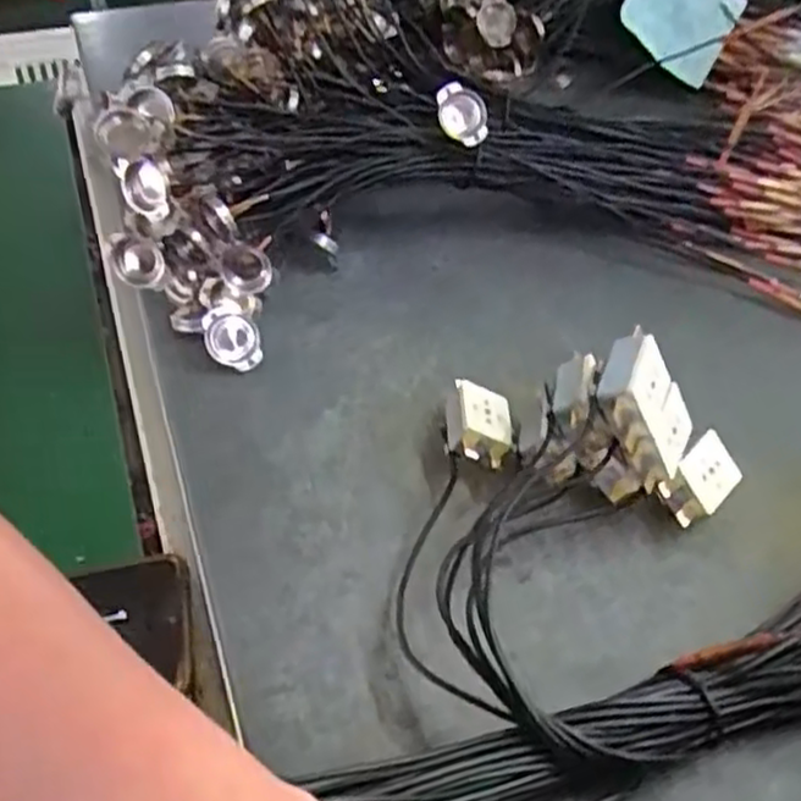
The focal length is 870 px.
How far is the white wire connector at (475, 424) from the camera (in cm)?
42.2
